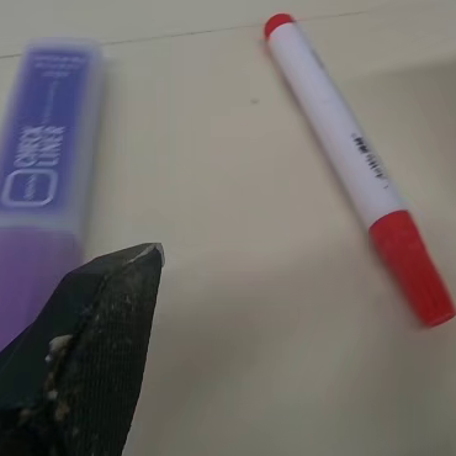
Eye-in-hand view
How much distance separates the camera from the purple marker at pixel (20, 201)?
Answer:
12.8 centimeters.
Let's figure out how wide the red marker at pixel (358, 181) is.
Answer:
1.5 centimeters.
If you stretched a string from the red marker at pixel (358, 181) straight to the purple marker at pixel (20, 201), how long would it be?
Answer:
9.7 centimeters.
